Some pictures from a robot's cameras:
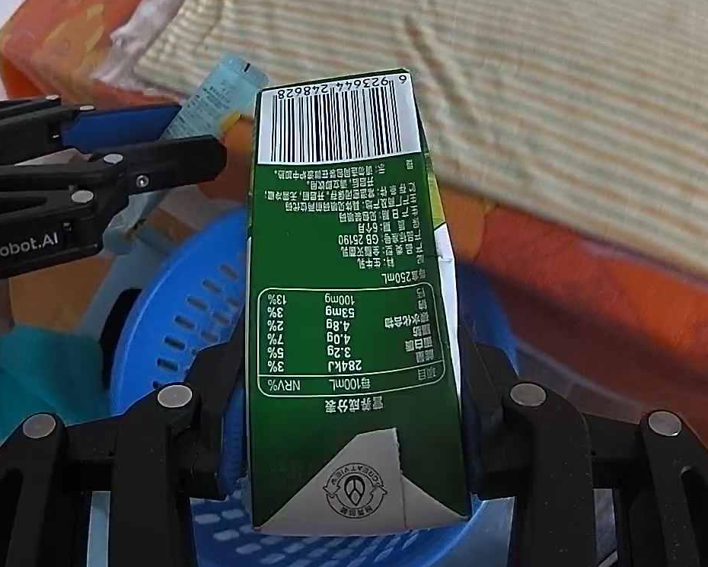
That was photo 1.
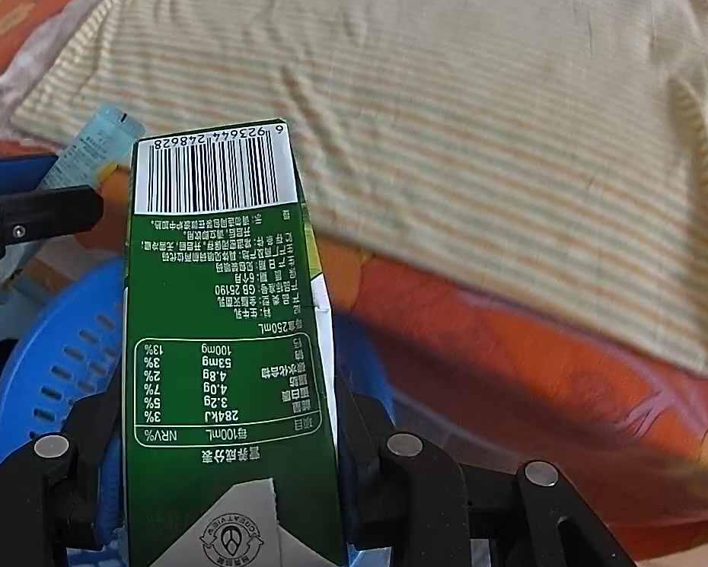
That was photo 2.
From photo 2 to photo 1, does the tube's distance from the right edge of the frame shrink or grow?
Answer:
shrink
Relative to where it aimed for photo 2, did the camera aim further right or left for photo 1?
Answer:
left
